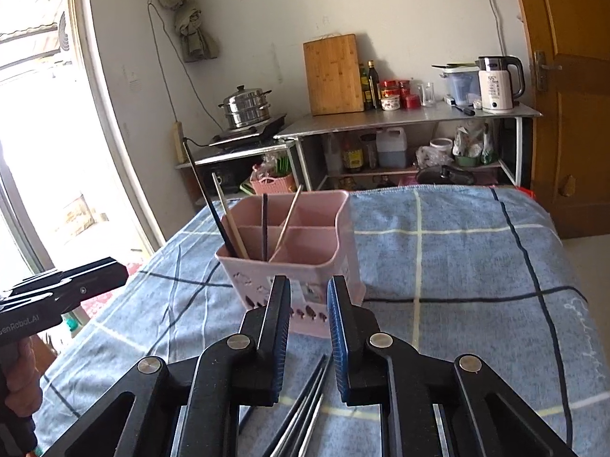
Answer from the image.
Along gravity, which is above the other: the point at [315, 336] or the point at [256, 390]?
point at [256, 390]
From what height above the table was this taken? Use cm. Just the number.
26.7
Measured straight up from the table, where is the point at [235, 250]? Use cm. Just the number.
9.2
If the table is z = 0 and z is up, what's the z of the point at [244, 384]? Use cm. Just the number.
20.3
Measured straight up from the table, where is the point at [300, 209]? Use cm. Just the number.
11.4
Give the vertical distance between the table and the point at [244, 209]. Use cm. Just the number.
12.2
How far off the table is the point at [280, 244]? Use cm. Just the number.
9.7
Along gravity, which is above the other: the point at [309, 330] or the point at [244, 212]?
point at [244, 212]
